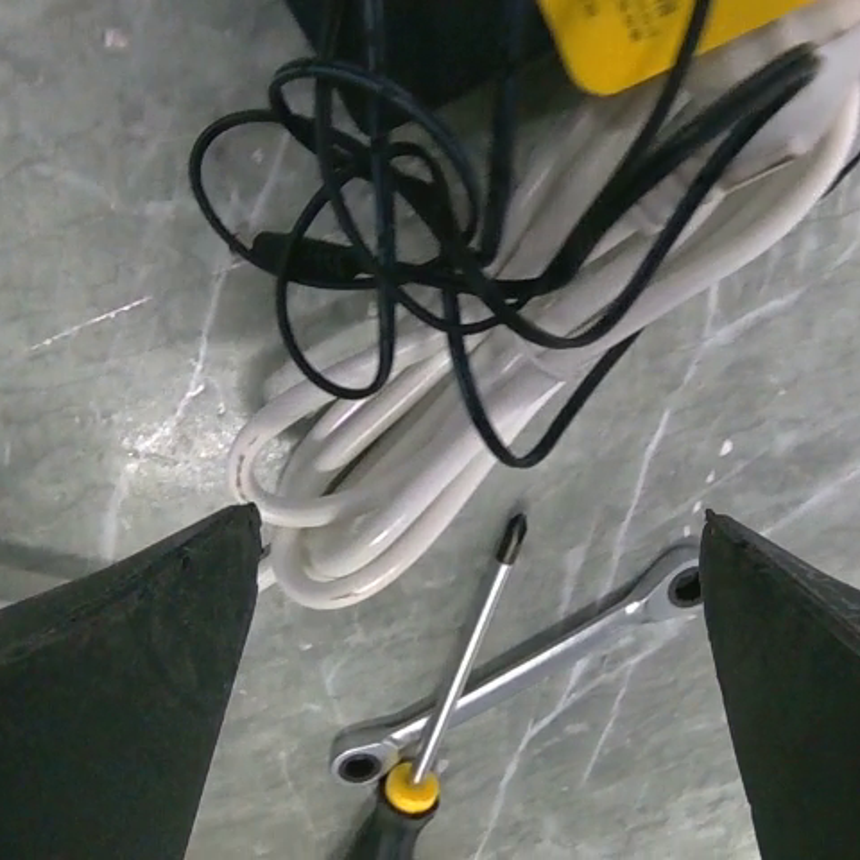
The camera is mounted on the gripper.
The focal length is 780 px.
Q1. From the camera's view, which side of the gripper, left or right, is the same side the wrench at <662, 599> is on?
A1. Right.

Q2. If the photo is rotated 180 degrees, on which side of the wrench at <662, 599> does the screwdriver at <404, 807> appear, right or left?
A2. Right.

